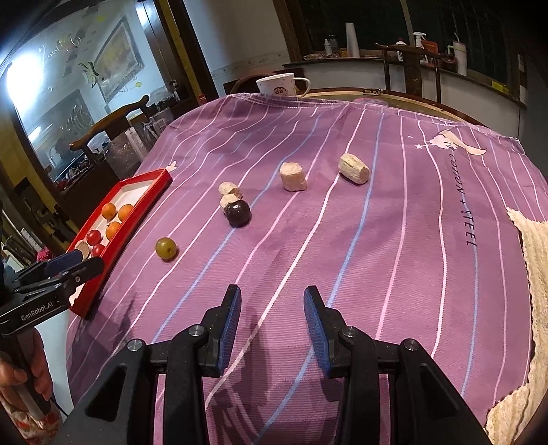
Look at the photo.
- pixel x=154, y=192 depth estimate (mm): 318
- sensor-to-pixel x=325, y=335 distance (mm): 77
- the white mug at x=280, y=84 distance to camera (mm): 420
